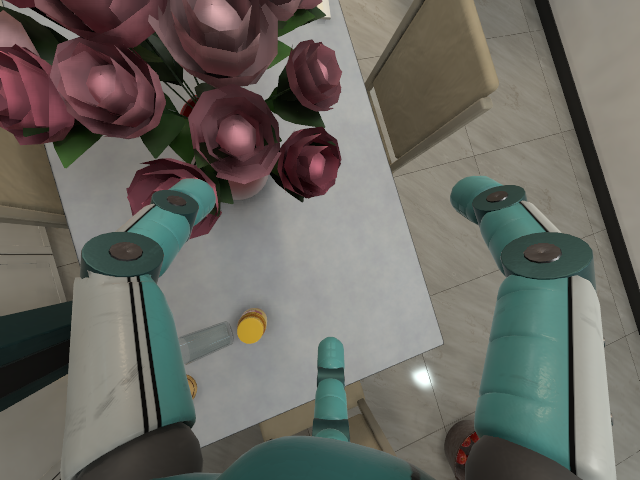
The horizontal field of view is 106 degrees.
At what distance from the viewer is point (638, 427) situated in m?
1.792

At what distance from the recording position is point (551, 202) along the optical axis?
5.843 ft

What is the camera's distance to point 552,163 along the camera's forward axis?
180.5 centimetres

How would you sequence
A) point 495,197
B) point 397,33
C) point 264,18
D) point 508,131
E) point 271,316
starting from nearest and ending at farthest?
1. point 495,197
2. point 264,18
3. point 271,316
4. point 397,33
5. point 508,131

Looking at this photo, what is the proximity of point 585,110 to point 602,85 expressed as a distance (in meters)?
0.160

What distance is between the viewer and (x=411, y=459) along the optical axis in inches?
58.25

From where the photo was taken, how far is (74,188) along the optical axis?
1.949ft

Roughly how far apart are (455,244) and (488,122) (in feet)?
3.013

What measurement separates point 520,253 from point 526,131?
2.384 meters

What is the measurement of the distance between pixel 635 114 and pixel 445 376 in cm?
207.7

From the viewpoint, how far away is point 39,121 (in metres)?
0.215

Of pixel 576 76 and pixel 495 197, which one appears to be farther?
pixel 576 76

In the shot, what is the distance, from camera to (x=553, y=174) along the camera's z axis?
5.905 ft

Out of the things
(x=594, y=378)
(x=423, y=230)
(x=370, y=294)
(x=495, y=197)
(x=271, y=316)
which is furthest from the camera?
(x=423, y=230)

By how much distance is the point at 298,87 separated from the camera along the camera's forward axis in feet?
0.901

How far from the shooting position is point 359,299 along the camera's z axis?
2.301 ft

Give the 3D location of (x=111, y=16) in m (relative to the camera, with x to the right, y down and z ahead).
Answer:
(-0.164, -0.176, 0.192)

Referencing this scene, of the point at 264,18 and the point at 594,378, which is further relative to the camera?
the point at 264,18

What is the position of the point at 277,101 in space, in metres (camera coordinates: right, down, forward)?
(-0.061, -0.198, 0.348)

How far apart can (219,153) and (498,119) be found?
7.135ft

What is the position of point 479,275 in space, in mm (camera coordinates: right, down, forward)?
(1074, 239, 1640)

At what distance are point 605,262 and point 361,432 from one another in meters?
2.298

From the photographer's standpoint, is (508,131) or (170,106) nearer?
(170,106)
